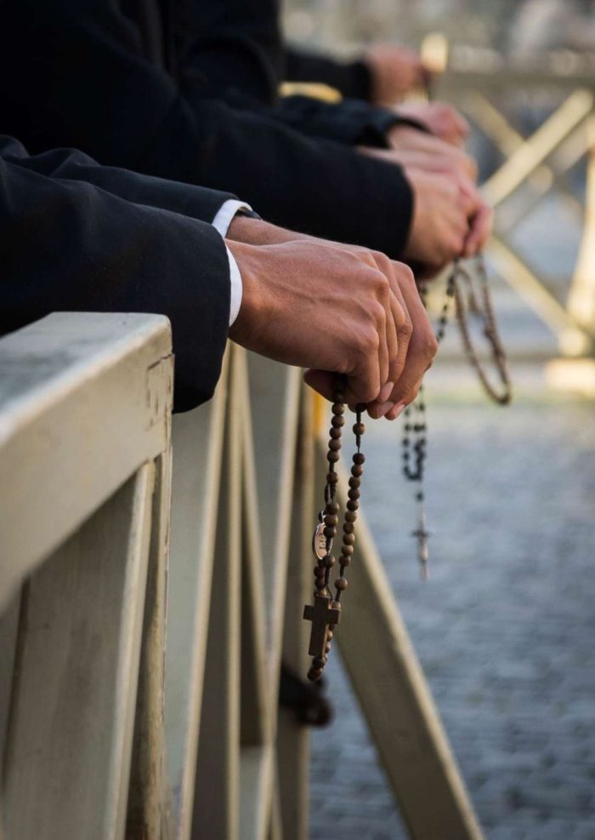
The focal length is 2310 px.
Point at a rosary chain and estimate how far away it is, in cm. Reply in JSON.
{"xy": [334, 522], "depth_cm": 156.9}
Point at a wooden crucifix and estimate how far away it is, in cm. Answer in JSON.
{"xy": [321, 621], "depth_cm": 158.3}
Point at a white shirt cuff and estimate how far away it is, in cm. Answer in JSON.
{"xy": [234, 287], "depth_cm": 146.9}
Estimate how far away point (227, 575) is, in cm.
189.3
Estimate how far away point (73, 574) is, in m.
1.276
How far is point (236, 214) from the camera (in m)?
1.614
